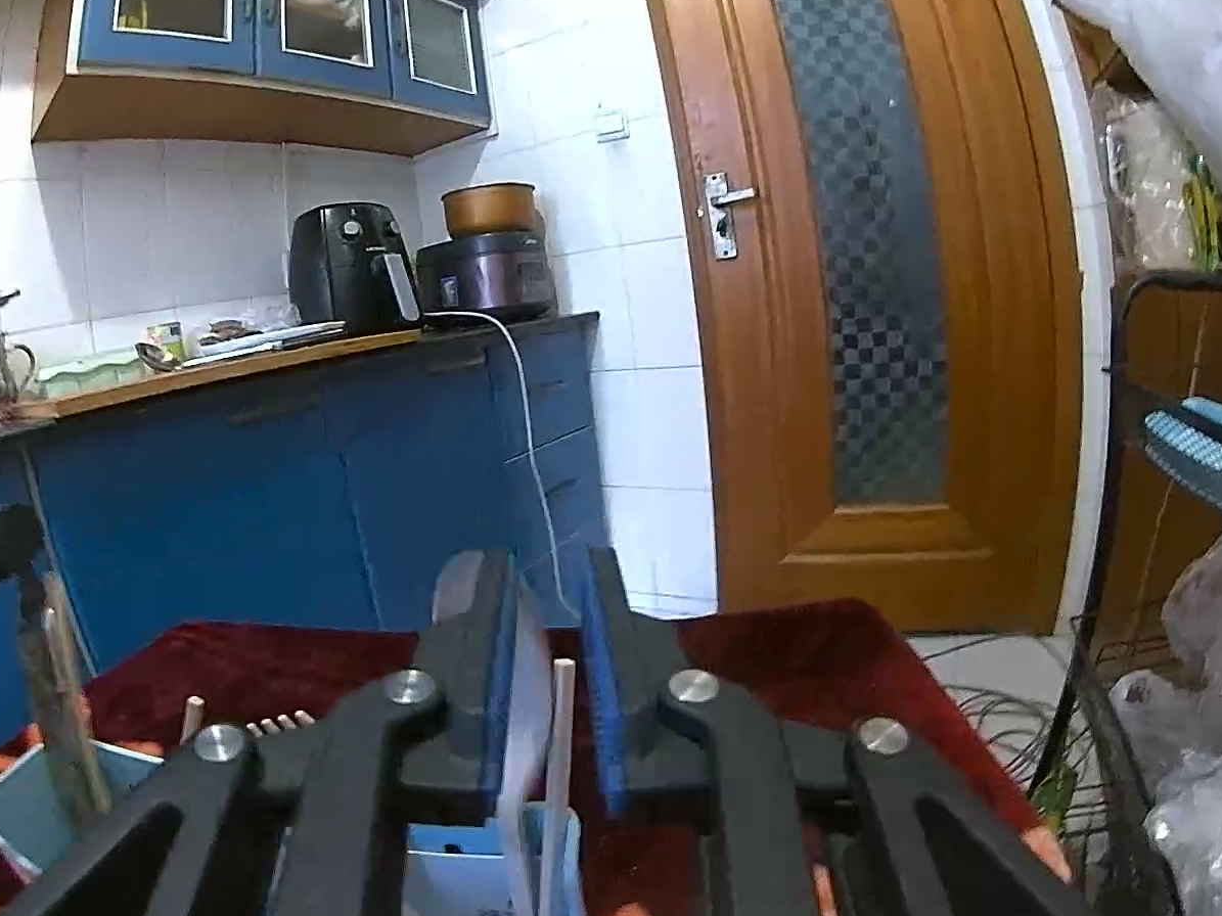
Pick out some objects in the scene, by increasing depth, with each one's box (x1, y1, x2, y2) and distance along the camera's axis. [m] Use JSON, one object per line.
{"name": "black air fryer", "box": [288, 202, 420, 334], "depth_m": 1.160}
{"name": "dark rice cooker", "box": [416, 231, 557, 322], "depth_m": 1.382}
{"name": "brown metal pot", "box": [442, 182, 543, 238], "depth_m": 1.391}

